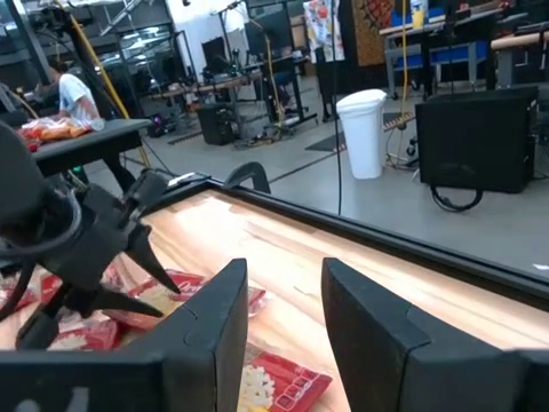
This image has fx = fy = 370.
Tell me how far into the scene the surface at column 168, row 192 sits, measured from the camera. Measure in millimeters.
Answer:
Depth: 806 mm.
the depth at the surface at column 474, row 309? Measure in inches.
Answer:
The depth is 13.1 in.
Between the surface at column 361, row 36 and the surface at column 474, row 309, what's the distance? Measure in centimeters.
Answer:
Around 413.3 cm.
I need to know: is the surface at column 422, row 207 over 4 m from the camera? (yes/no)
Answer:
No
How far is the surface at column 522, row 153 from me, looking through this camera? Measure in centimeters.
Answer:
Close to 213.0 cm.
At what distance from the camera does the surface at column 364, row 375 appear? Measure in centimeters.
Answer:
The depth is 7.7 cm.
